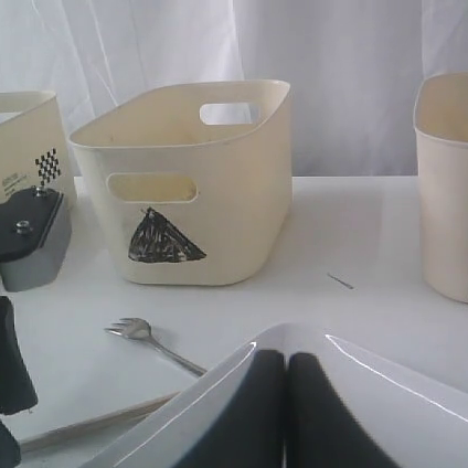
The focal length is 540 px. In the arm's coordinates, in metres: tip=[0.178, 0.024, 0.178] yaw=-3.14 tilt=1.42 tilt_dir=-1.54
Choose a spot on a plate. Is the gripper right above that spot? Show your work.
Plate: at (451, 431)
Where the gripper would land: below the picture
Offset right in the picture: about 0.080 m
Offset up in the picture: about 0.151 m
Picture right, in the arm's axes = (cos(yaw), sin(yaw)) = (cos(-3.14), sin(-3.14)) = (-1.000, -0.002)
Picture up, in the arm's axes = (-sin(yaw), cos(yaw)) = (0.002, -1.000)
Move = offset right * picture right + offset up * picture up = 0.080 * (-1.000, -0.002) + 0.151 * (0.002, -1.000) = (-0.080, -0.151) m
Target = tip + move = (0.178, 0.024) + (-0.080, -0.151) = (0.098, -0.127) m
Length of the move = sqrt((-0.080)^2 + (-0.151)^2) = 0.171 m
Lined up (within 0.02 m)? 0.171 >= 0.02, so no
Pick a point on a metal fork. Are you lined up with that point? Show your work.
Metal fork: at (149, 337)
Where the gripper would land: below the picture
Offset right in the picture: about -0.147 m
Offset up in the picture: about 0.291 m
Picture right, in the arm's axes = (cos(yaw), sin(yaw)) = (cos(-3.14), sin(-3.14)) = (-1.000, -0.002)
Picture up, in the arm's axes = (-sin(yaw), cos(yaw)) = (0.002, -1.000)
Move = offset right * picture right + offset up * picture up = -0.147 * (-1.000, -0.002) + 0.291 * (0.002, -1.000) = (0.148, -0.291) m
Target = tip + move = (0.178, 0.024) + (0.148, -0.291) = (0.326, -0.267) m
Length of the move = sqrt(0.148^2 + (-0.291)^2) = 0.326 m
Lined up (within 0.02 m)? 0.326 >= 0.02, so no
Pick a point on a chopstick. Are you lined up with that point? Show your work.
Chopstick: at (100, 425)
Where the gripper would land: below the picture
Offset right in the picture: about -0.158 m
Offset up in the picture: about 0.188 m
Picture right, in the arm's axes = (cos(yaw), sin(yaw)) = (cos(-3.14), sin(-3.14)) = (-1.000, -0.002)
Picture up, in the arm's axes = (-sin(yaw), cos(yaw)) = (0.002, -1.000)
Move = offset right * picture right + offset up * picture up = -0.158 * (-1.000, -0.002) + 0.188 * (0.002, -1.000) = (0.158, -0.188) m
Target = tip + move = (0.178, 0.024) + (0.158, -0.188) = (0.336, -0.164) m
Length of the move = sqrt(0.158^2 + (-0.188)^2) = 0.246 m
Lined up (within 0.02 m)? 0.246 >= 0.02, so no
